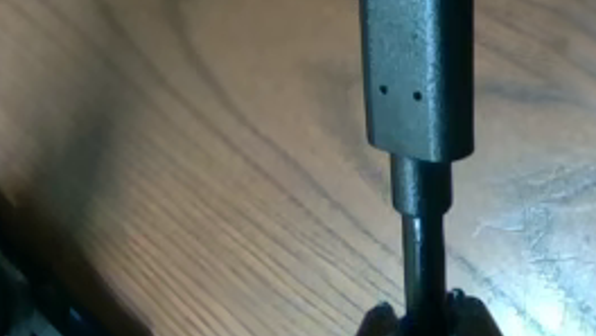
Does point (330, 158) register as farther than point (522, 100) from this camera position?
Yes

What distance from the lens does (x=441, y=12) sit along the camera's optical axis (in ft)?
0.244

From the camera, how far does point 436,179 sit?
82 mm

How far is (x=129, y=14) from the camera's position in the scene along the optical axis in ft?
1.274

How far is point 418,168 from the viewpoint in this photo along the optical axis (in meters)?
0.082

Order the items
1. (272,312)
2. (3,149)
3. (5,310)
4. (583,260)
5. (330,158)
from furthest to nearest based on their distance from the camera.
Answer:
(3,149) > (5,310) > (272,312) > (330,158) > (583,260)

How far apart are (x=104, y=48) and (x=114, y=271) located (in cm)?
11.6

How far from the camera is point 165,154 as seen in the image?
37.2cm

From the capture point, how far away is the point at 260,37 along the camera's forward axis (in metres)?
0.331

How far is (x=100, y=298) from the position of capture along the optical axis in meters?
0.406

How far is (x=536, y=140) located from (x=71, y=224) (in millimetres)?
269

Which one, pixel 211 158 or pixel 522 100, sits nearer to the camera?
pixel 522 100

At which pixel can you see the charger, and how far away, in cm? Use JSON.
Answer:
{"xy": [414, 57], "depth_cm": 7.7}

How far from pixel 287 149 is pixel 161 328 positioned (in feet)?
0.382

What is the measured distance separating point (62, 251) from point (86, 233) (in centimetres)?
2.3

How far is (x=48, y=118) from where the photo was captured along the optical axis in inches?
17.11

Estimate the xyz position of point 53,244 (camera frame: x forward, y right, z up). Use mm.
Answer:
(432, -132, -41)

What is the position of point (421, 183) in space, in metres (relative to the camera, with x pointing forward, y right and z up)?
(0.082, 0.014, -0.002)
